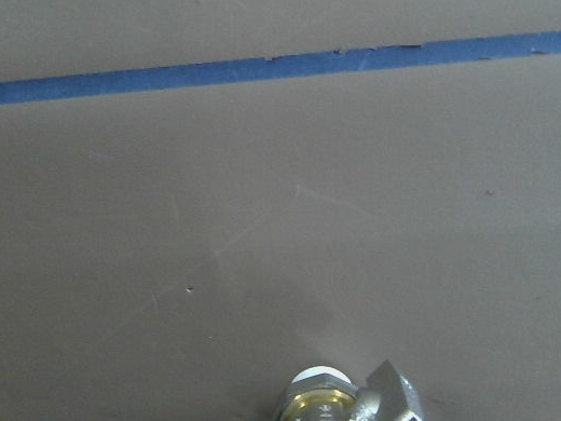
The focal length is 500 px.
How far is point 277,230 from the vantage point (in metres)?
0.227

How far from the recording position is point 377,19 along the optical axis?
22.0cm

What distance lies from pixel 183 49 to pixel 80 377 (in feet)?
0.516

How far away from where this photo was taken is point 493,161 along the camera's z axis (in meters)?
0.221

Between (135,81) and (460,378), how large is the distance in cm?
19.9

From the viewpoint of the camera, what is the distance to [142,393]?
23.4 cm

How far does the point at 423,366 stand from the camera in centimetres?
22.7

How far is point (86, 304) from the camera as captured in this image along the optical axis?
233 mm

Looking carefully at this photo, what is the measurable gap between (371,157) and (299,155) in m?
0.032

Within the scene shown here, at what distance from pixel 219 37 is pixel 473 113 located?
0.116 metres

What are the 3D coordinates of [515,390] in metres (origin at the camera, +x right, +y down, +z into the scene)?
(0.108, 0.083, 0.226)

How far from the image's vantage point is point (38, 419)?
23.7 centimetres

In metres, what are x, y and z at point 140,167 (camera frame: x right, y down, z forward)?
(-0.063, -0.019, 0.228)

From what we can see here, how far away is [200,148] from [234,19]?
2.28 inches

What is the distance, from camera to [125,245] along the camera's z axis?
23.0 centimetres

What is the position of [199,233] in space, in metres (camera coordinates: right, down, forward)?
(-0.037, 0.011, 0.228)

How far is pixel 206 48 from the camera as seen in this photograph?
0.734 feet

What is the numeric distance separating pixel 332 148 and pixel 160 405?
143 mm
